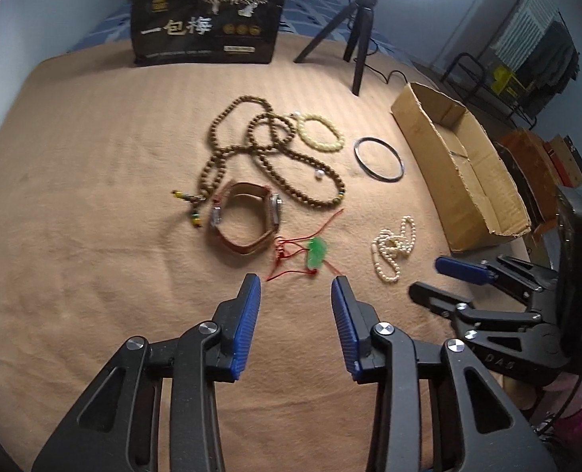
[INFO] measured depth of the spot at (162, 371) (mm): 66
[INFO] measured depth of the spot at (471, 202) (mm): 209
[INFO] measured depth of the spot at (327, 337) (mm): 186
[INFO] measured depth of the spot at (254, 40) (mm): 286
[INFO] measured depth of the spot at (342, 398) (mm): 167
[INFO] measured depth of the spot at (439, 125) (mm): 367
